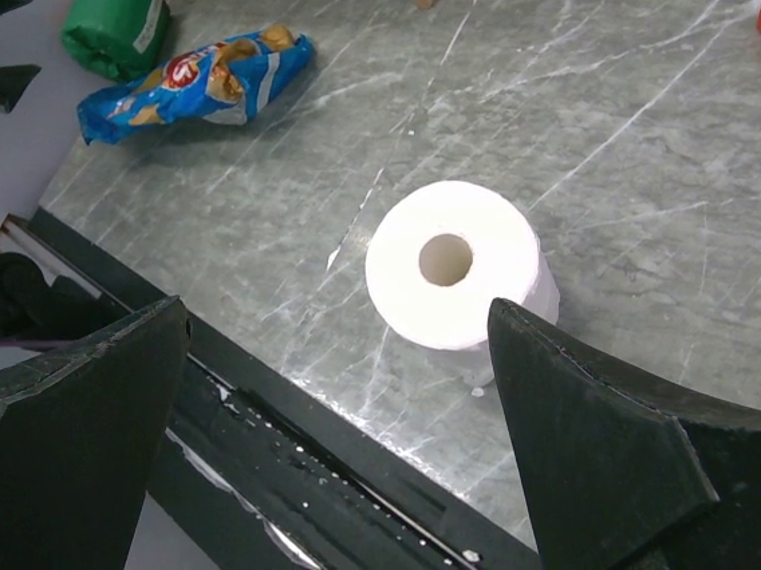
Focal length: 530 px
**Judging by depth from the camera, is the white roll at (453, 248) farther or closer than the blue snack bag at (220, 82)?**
closer

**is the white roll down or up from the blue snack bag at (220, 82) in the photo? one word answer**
down

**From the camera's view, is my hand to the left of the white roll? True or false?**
true

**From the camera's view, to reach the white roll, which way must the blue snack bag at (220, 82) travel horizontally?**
right

